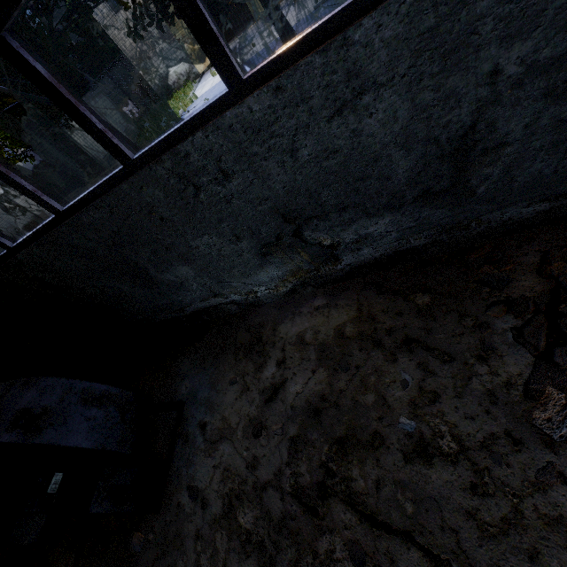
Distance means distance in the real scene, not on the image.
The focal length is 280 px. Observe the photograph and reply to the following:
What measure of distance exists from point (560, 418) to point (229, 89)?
3588 mm

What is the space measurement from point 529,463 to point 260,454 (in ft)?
8.36

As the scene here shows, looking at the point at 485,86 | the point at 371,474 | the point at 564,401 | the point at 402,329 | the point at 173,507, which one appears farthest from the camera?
the point at 173,507

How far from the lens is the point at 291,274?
156 inches

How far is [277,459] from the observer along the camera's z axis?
3.21 meters

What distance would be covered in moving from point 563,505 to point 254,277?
141 inches

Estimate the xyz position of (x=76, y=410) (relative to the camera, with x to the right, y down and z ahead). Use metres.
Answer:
(-2.25, 1.38, 3.08)

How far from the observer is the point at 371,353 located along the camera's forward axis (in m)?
3.30

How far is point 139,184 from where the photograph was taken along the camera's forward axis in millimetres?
2889

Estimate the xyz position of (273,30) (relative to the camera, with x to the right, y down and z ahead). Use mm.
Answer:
(-600, -14888, 16688)

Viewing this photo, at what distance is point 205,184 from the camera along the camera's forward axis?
2.85 m

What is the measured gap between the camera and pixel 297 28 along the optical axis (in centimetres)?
1392

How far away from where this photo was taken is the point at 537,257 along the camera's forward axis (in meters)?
2.95

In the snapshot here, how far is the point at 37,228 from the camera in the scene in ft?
11.6

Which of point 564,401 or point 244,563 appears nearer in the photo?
point 564,401

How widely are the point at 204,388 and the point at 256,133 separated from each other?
3623mm

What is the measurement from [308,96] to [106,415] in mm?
3838

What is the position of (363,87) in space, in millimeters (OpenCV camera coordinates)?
(597, -1460, 2109)

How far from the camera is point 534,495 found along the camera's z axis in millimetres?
2105

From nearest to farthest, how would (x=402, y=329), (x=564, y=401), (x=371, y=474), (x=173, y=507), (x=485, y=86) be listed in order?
(x=485, y=86) < (x=564, y=401) < (x=371, y=474) < (x=402, y=329) < (x=173, y=507)

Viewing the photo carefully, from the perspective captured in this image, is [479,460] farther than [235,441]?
No

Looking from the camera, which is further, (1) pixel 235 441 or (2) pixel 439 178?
(1) pixel 235 441

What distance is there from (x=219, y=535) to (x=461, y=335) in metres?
3.38
